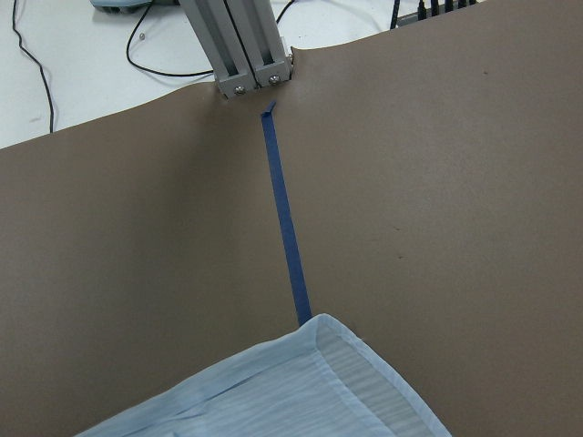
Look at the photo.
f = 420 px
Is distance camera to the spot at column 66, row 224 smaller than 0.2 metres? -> no
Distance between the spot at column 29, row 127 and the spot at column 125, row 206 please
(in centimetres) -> That's roughly 34.6 centimetres.
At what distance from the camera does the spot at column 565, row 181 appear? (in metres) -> Roughly 0.294 metres.
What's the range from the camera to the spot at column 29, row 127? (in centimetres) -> Roughly 59.8 centimetres from the viewpoint.
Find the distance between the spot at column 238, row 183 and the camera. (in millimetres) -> The camera is 352 millimetres from the spot at column 238, row 183.
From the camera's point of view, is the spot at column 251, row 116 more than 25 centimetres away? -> yes
